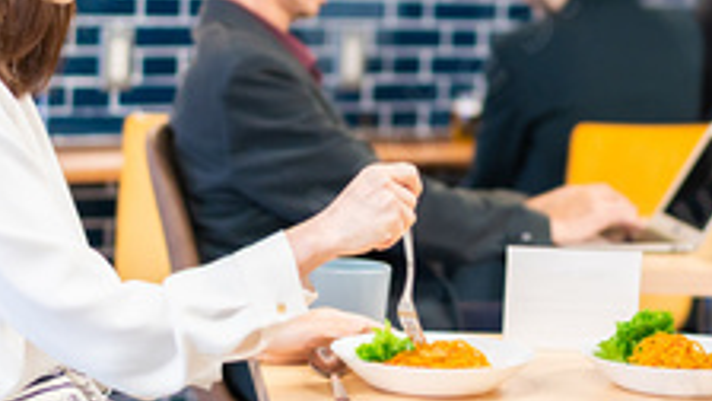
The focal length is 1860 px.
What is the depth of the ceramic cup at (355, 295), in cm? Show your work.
Edge pixels: (309, 282), (391, 282)
Real size: about 9.0 cm
Size in the image = 391 - 309 = 82 px
Depth = focal length * real size / size in the image = 1860 * 9.0 / 82 = 204.1 cm
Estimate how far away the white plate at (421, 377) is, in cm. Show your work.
Edge pixels: (334, 352), (532, 354)
Real size: about 19.1 cm
Size in the image = sqrt((532 - 334)^2 + (354 - 352)^2) = 198 px
Depth = focal length * real size / size in the image = 1860 * 19.1 / 198 = 179.4 cm
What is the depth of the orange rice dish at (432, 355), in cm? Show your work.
Edge pixels: (387, 360), (488, 360)
Real size: about 10.1 cm
Size in the image = 488 - 387 = 101 px
Depth = focal length * real size / size in the image = 1860 * 10.1 / 101 = 186.0 cm
